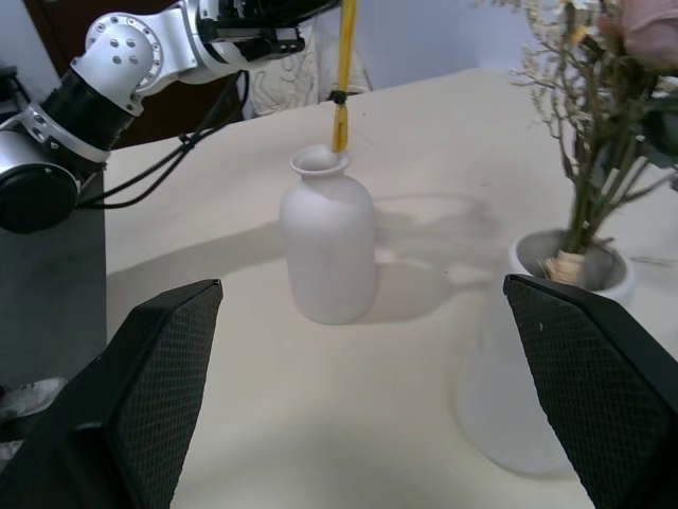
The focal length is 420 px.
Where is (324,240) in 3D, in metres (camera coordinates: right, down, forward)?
(-0.005, -0.009, 0.305)

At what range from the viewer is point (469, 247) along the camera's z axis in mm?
424

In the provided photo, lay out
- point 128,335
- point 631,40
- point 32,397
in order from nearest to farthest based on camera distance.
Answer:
point 128,335 < point 631,40 < point 32,397

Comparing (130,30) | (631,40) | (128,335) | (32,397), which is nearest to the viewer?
(128,335)

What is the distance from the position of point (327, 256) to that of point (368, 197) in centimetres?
5.5

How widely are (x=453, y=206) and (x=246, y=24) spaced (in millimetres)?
299

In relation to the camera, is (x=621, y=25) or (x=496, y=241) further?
(x=496, y=241)

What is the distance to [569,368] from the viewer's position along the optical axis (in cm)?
7.6

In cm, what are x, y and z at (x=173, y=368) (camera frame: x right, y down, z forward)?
(-2.7, 2.0, 7.2)

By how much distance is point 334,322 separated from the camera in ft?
1.164

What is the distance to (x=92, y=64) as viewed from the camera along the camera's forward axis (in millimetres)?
312

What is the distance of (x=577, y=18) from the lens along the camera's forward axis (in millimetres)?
165

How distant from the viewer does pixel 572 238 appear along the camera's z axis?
20.7 centimetres

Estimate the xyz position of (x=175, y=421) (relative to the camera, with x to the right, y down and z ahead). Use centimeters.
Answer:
(-2.7, 2.9, 7.3)

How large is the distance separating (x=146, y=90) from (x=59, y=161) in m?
0.088

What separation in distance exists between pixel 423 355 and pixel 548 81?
0.208 metres

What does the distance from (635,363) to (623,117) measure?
0.150 meters

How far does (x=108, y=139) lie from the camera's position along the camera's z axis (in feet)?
1.127

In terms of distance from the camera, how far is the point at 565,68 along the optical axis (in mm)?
191

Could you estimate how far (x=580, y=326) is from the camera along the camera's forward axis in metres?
0.073

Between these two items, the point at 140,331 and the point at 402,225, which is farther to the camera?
the point at 402,225

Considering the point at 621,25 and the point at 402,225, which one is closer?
the point at 621,25

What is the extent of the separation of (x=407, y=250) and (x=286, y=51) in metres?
0.219
